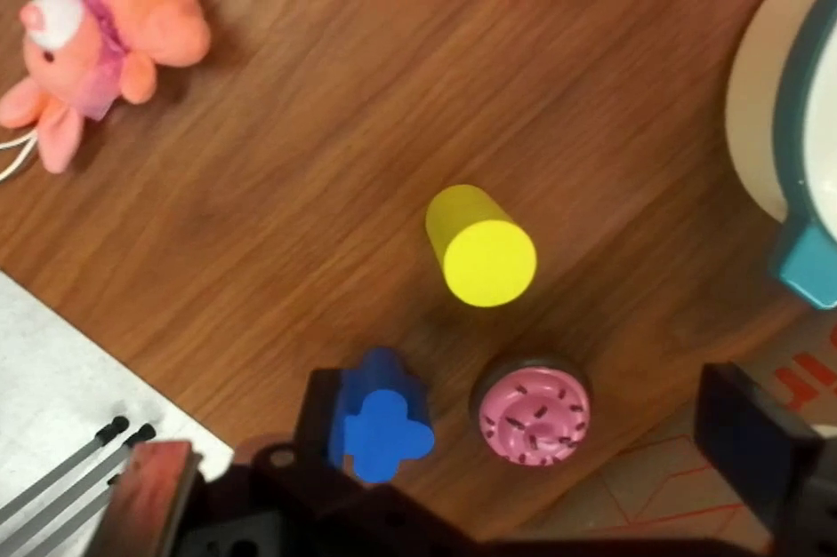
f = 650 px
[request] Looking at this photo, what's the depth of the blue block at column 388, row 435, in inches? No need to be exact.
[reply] Maybe 10 inches.
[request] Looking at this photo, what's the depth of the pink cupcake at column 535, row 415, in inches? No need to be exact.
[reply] Maybe 10 inches.
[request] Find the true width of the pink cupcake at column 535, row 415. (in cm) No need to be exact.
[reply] Best guess: 5 centimeters.
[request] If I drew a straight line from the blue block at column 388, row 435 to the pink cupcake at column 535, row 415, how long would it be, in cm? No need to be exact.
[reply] Estimated: 6 centimeters.
